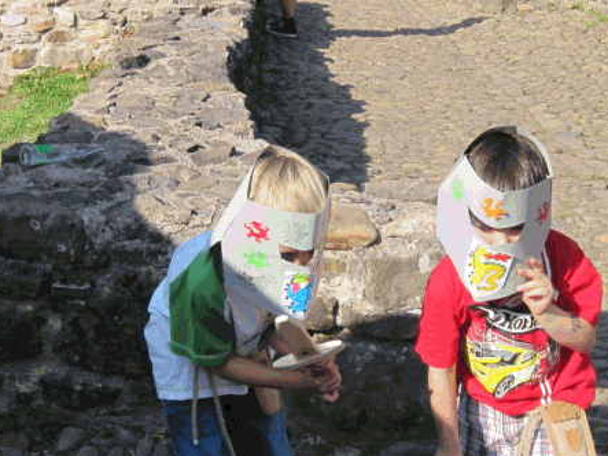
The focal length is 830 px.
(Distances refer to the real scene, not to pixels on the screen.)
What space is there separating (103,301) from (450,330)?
1.31 m

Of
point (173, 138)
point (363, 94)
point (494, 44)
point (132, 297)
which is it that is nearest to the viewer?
point (132, 297)

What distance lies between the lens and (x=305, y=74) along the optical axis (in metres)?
8.45

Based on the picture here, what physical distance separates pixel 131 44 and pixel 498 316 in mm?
4542

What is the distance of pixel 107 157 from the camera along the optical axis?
359cm

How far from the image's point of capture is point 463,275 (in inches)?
81.2

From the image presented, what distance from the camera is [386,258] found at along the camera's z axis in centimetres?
281

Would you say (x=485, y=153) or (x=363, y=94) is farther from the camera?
(x=363, y=94)

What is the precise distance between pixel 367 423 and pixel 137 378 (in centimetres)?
84

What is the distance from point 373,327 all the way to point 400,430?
39 centimetres

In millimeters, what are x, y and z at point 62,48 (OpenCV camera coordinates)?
(-3054, -2265, 10379)

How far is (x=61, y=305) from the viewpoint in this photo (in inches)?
115

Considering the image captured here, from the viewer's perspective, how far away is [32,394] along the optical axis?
9.88 ft

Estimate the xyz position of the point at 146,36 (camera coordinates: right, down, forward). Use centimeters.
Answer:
(-120, -146, 629)

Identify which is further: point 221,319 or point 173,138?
point 173,138

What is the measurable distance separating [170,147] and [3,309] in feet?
3.99

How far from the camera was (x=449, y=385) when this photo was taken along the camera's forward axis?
7.21 ft

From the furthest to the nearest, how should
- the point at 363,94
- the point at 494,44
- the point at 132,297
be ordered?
1. the point at 494,44
2. the point at 363,94
3. the point at 132,297

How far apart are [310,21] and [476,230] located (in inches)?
370

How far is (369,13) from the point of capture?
11692mm

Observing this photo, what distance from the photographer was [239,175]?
3440mm

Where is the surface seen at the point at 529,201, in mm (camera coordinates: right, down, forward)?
(530, -63, 1974)

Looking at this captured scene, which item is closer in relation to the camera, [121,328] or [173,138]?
[121,328]
